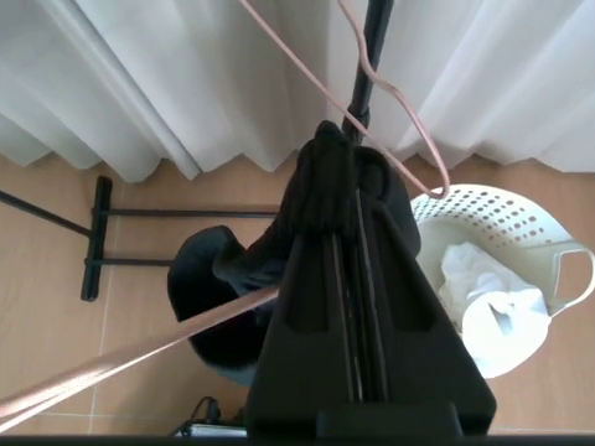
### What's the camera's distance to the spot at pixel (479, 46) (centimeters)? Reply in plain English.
Relative to the camera, the spot at pixel (479, 46) sits at a depth of 75.9 centimeters.

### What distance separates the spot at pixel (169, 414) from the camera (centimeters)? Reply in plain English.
The distance between the lens and the spot at pixel (169, 414) is 121.6 centimeters.

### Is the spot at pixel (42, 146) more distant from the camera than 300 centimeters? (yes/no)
no

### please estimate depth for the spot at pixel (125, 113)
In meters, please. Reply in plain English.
Seen from the camera, the spot at pixel (125, 113) lies at a depth of 1.093 meters.

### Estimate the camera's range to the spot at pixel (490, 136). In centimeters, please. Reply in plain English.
The estimated depth of the spot at pixel (490, 136) from the camera is 111.1 centimeters.

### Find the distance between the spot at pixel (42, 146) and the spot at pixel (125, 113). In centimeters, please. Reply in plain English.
As the crow flies, the spot at pixel (42, 146) to the spot at pixel (125, 113) is 45.8 centimeters.

